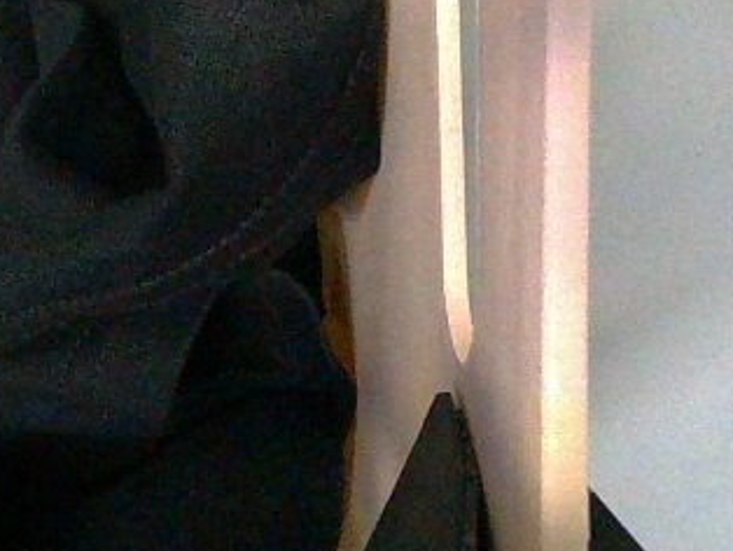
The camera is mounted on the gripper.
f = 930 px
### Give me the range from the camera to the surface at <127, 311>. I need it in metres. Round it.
About 0.16 m

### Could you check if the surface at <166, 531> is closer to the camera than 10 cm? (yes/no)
No

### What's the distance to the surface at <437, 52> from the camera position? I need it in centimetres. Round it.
About 10 cm

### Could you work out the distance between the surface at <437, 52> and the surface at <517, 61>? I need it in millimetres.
About 36 mm

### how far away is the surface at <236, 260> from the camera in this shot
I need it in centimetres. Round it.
About 15 cm

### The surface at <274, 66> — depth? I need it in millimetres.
About 123 mm

